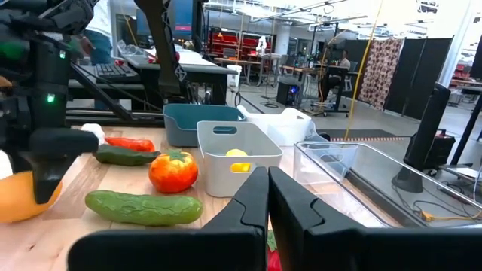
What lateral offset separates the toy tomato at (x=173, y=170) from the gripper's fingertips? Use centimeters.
The side-to-side move that centers the gripper on the toy tomato at (x=173, y=170) is 12.3cm left.
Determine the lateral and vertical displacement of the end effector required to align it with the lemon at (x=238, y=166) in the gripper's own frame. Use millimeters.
The sideways and vertical offset from the gripper's axis to the lemon at (x=238, y=166) is 20mm left and 134mm down.
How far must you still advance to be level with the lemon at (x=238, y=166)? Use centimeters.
The approach depth from the fingertips to the lemon at (x=238, y=166) is about 26.7cm.
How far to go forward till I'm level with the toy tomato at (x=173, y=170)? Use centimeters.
Ignoring sideways offset, the toy tomato at (x=173, y=170) is ahead of the fingertips along the gripper's pointing direction by 25.3cm.
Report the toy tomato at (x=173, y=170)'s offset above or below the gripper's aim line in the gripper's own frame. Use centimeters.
The TCP, moving up or down in the tool frame to center on the toy tomato at (x=173, y=170), needs to go 13.4cm down.
